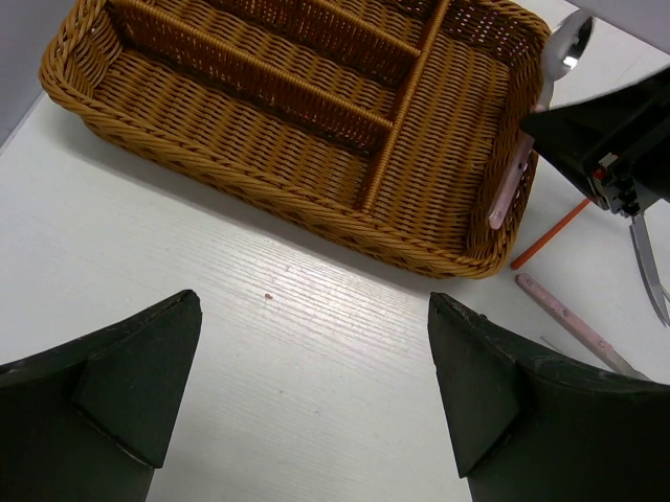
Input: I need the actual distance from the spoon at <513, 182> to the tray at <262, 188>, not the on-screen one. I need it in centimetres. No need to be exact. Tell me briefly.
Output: Roughly 21 centimeters.
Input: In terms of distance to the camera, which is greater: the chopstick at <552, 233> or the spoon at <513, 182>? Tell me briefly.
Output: The chopstick sits farther back.
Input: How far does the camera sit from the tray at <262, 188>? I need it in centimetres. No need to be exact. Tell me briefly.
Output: The camera is 31 centimeters from the tray at <262, 188>.
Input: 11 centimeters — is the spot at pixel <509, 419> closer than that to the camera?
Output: yes
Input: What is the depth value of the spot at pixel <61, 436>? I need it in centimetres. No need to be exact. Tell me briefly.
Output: Roughly 7 centimeters.
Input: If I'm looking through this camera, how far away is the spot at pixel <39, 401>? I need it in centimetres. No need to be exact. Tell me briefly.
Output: Looks like 7 centimeters.
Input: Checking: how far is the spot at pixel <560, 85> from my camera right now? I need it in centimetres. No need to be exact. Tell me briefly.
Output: It's about 48 centimeters away.
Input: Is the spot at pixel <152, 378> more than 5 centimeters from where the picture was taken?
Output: yes
